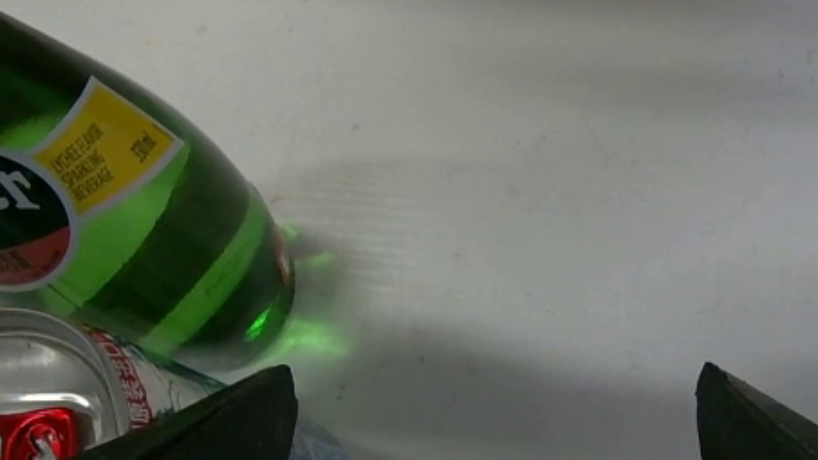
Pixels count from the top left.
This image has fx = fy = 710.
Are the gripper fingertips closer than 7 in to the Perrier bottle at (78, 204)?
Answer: yes
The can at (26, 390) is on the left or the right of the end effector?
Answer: Easy: left.
